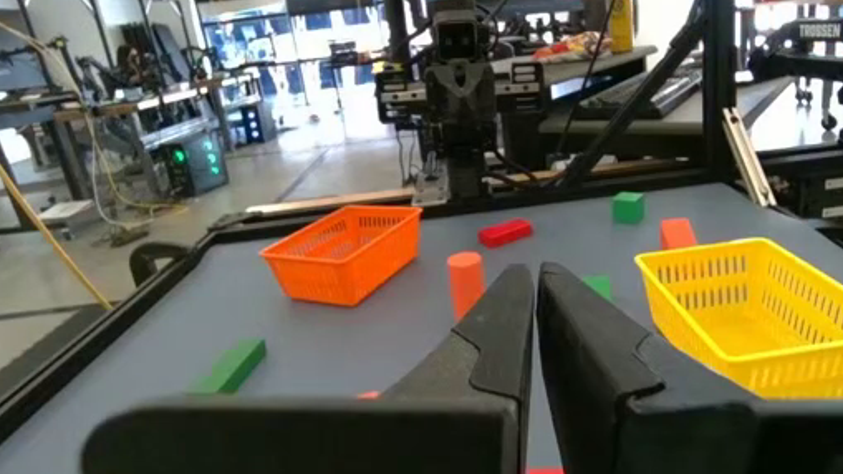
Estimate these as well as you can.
(1) Does the yellow tray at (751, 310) lie closer than 88 cm to the tips of the claw?
Solution: Yep.
(2) How far left/right, up/down and in/out from the fingertips is the green block at (232, 370) (cm)?
Solution: Shift 20.9 cm to the left, 21.5 cm down and 25.6 cm forward.
